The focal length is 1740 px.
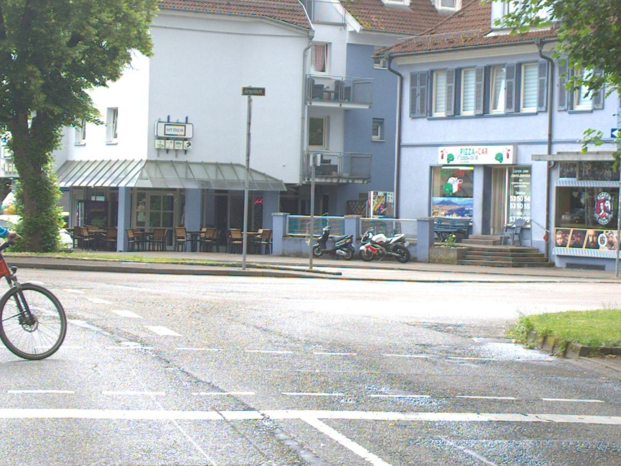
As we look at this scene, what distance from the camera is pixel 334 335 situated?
20634 millimetres

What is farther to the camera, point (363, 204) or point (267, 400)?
point (363, 204)

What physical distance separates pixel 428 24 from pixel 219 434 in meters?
58.6

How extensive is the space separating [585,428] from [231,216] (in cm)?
6084

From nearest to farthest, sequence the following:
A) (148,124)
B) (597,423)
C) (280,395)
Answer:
(597,423), (280,395), (148,124)

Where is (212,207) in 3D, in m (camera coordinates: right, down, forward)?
(-3.64, -0.93, 64.58)

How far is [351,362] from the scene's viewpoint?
1722 centimetres

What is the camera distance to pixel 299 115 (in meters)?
65.8

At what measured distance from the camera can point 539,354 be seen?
62.5ft

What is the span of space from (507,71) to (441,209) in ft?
18.6

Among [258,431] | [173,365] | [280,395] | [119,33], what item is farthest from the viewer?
[119,33]

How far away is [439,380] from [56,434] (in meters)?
5.23

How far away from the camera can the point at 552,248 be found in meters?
56.1

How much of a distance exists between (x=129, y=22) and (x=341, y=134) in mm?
23468

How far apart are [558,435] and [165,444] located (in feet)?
9.17

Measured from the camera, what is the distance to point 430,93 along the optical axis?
61.8 metres

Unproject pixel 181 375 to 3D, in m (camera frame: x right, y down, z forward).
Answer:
(-1.12, 1.23, 15.14)

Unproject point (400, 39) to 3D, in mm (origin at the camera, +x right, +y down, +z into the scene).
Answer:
(3563, -7584, 68984)

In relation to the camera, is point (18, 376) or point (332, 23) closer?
point (18, 376)

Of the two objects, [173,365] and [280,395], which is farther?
[173,365]

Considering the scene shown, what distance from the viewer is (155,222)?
7093 cm

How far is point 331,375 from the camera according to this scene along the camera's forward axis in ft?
51.2

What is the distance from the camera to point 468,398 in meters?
14.1
